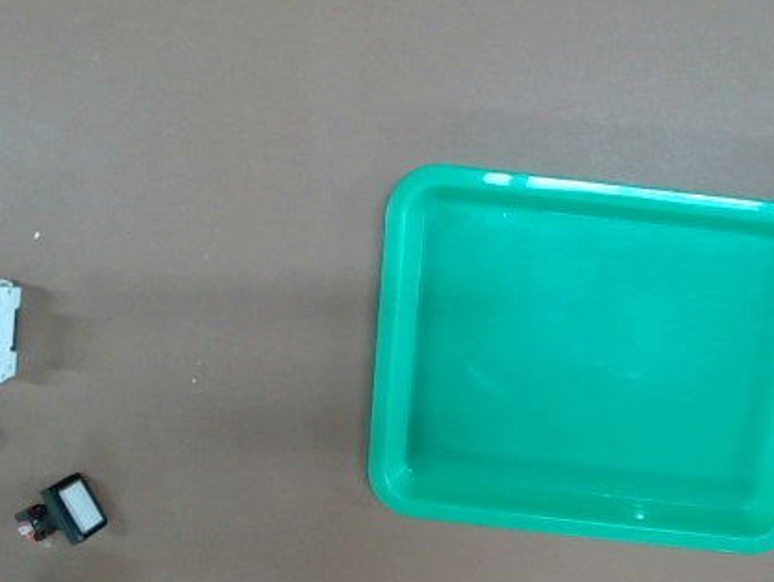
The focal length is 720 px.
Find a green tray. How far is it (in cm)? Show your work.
Location: (606, 356)
Edges: (586, 536), (626, 187)
Apparent span = √((626 − 586)² + (536 − 187)²) = 351 px
Actual span ≈ 26.1 cm
Distance from the camera = focal length × actual span ÷ apparent span = 720 × 26.1 ÷ 351 = 53.5 cm
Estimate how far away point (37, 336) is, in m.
0.562
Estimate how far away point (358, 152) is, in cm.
52.0
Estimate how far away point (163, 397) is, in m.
0.569
